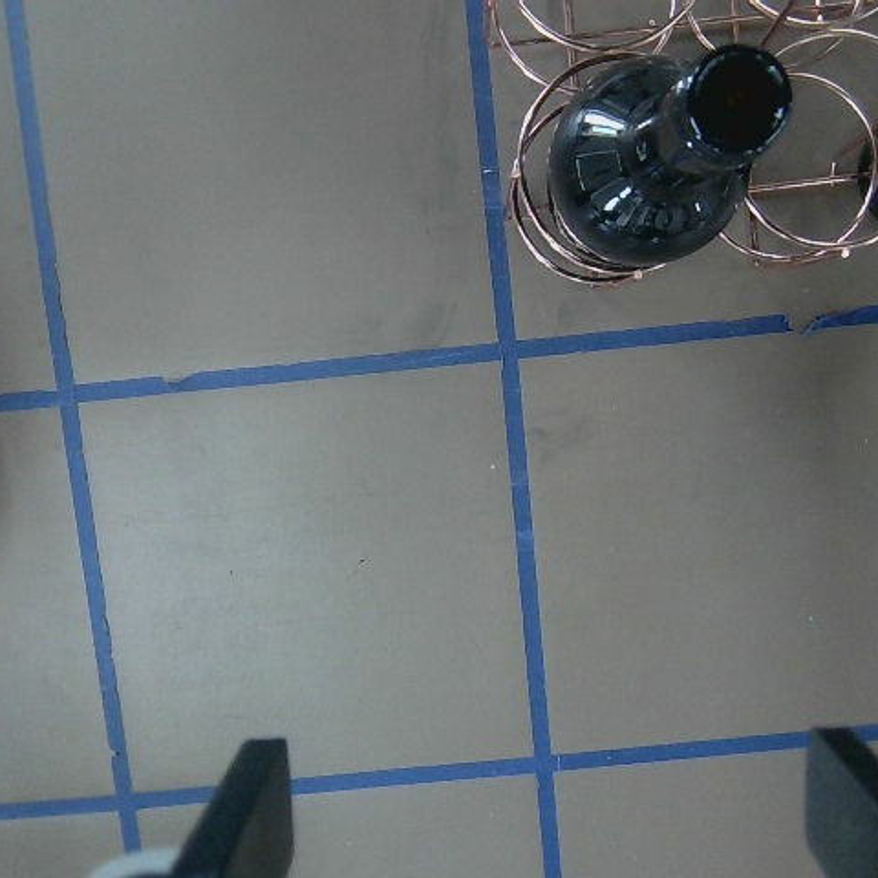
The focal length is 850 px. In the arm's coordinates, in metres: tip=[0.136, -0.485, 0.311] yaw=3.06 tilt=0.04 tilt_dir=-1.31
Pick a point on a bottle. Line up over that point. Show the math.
Bottle: at (661, 138)
Going straight down, the gripper lands at: (510, 511)
Error right in the picture ~ 0.042 m
Error up in the picture ~ 0.141 m
Picture right, in the arm's axes = (cos(yaw), sin(yaw)) = (cos(3.06), sin(3.06)) = (-0.997, 0.082)
Picture up, in the arm's axes = (-sin(yaw), cos(yaw)) = (-0.082, -0.997)
Move = error right * picture right + error up * picture up = 0.042 * (-0.997, 0.082) + 0.141 * (-0.082, -0.997) = (-0.053, -0.137) m
New position = tip + move = (0.136, -0.485) + (-0.053, -0.137) = (0.083, -0.622) m
Distance to move = sqrt((-0.053)**2 + (-0.137)**2) = 0.147 m
Lined up before moving (within 0.02 m)? 0.147 >= 0.02, so no
